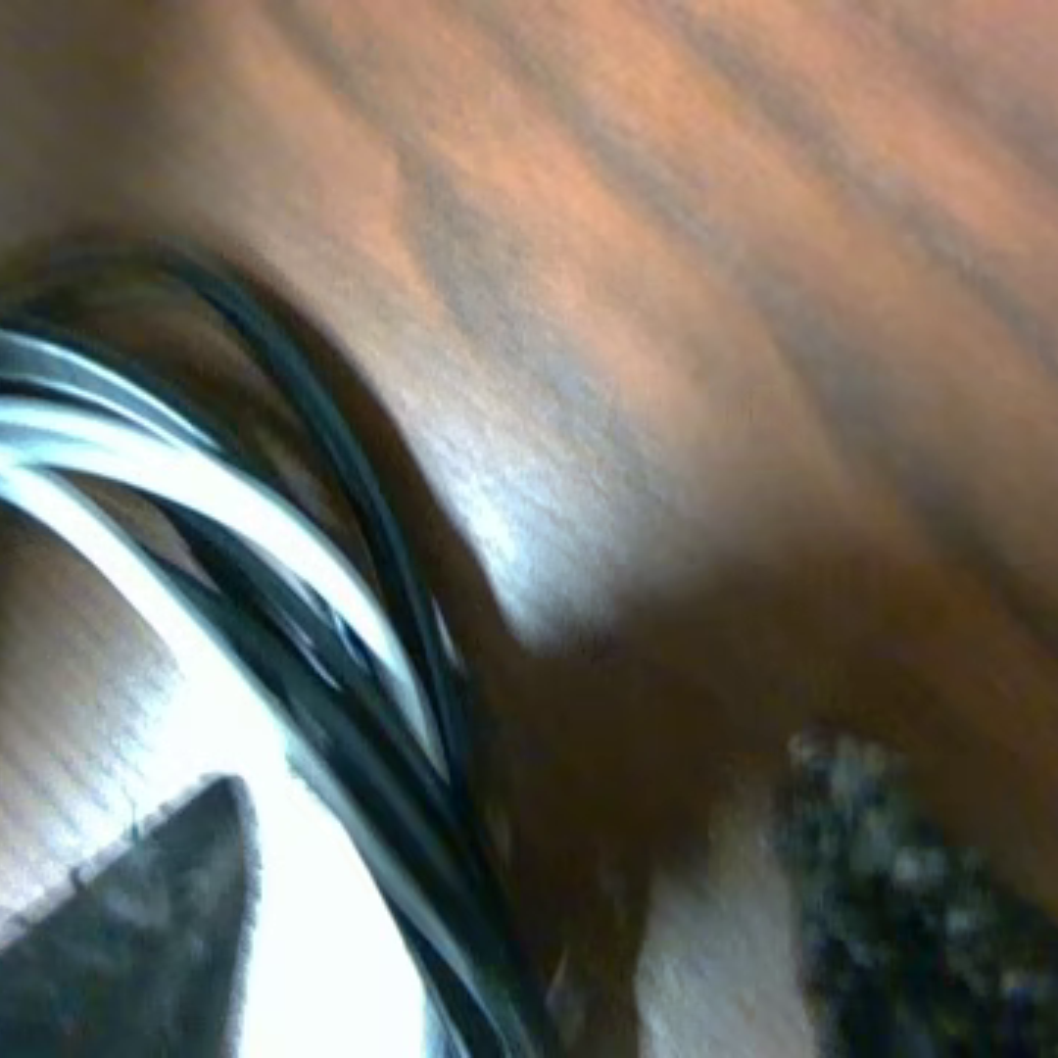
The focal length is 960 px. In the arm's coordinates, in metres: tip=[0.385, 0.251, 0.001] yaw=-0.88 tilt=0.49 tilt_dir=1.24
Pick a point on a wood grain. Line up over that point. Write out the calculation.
Wood grain: pixel (889, 321)
Going straight down, the gripper lands at: (536, 841)
Offset right in the picture ~ 0.036 m
Offset up in the picture ~ 0.055 m
Picture right, in the arm's axes = (cos(yaw), sin(yaw)) = (cos(-0.88), sin(-0.88)) = (0.637, -0.771)
Picture up, in the arm's axes = (-sin(yaw), cos(yaw)) = (0.771, 0.637)
Move = offset right * picture right + offset up * picture up = 0.036 * (0.637, -0.771) + 0.055 * (0.771, 0.637) = (0.065, 0.007) m
Target = tip + move = (0.385, 0.251) + (0.065, 0.007) = (0.450, 0.258) m
Length of the move = sqrt(0.065**2 + 0.007**2) = 0.065 m
Lined up before moving (within 0.02 m)? 0.065 >= 0.02, so no
